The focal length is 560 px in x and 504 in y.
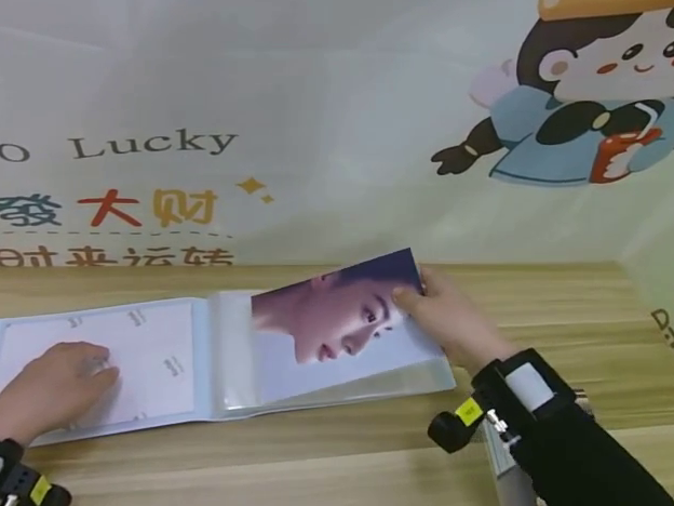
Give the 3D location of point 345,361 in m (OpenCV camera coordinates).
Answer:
(0.008, 0.110, 0.528)

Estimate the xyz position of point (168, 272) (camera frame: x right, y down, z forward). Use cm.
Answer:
(-19.4, 2.4, 65.6)

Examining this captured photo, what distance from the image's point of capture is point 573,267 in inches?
28.25

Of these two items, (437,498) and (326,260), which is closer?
(437,498)

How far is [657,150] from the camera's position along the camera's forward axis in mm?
563

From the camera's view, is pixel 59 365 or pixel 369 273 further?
pixel 369 273

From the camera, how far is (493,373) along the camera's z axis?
439 millimetres

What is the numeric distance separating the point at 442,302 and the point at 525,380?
0.098 metres

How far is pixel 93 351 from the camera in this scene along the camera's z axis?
1.711 ft

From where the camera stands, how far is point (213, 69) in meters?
0.405

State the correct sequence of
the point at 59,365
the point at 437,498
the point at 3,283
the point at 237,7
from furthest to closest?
the point at 3,283
the point at 437,498
the point at 59,365
the point at 237,7

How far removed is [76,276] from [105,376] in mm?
203

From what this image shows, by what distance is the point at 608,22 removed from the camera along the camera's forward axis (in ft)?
1.315

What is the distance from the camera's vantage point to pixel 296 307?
578mm

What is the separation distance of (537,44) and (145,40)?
28.9 cm

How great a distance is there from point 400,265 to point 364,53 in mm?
247

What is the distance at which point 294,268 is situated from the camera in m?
0.680

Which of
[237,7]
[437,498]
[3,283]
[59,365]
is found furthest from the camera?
[3,283]

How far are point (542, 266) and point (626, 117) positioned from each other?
25.7cm

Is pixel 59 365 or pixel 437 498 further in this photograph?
pixel 437 498

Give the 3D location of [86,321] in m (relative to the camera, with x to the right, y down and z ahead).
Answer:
(-0.257, 0.077, 0.595)

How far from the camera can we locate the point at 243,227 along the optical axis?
60.8 centimetres

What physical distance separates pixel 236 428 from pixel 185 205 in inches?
9.59
